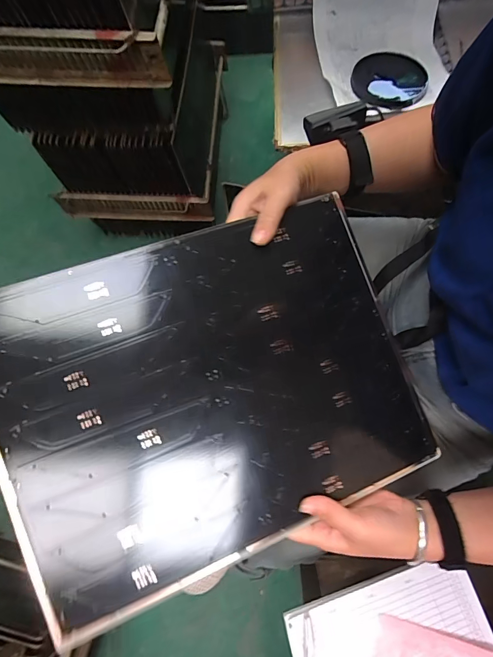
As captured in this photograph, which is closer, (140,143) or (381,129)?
(381,129)

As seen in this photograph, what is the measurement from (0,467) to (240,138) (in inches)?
49.60

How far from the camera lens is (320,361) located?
0.36m

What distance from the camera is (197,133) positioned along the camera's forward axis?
113.7 cm

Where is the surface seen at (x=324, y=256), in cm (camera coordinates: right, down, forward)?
(8.4, -7.7, 37.7)

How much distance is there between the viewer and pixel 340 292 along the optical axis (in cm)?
37.2

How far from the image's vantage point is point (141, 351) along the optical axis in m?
0.35

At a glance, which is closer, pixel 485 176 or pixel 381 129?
pixel 485 176

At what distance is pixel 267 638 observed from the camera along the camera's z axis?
824mm

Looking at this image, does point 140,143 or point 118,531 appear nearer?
point 118,531

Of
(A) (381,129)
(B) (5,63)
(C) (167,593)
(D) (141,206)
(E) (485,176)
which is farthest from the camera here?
(D) (141,206)

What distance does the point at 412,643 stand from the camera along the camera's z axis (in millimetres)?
377

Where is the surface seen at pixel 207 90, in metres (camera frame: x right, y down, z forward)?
(-0.112, -0.727, 1.121)

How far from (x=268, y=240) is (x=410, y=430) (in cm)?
24.6

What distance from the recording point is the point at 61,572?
317mm

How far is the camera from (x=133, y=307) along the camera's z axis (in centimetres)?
35.2

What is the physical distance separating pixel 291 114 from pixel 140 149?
34.5 cm

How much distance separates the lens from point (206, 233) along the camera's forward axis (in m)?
0.36

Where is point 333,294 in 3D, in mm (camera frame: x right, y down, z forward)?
(93, -35, 371)

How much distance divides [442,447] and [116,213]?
36.02 inches

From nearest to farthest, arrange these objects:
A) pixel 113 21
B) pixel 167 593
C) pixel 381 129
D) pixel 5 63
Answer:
pixel 167 593 < pixel 381 129 < pixel 113 21 < pixel 5 63

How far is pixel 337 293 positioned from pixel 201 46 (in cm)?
104.2

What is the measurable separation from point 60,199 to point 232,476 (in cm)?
89.5
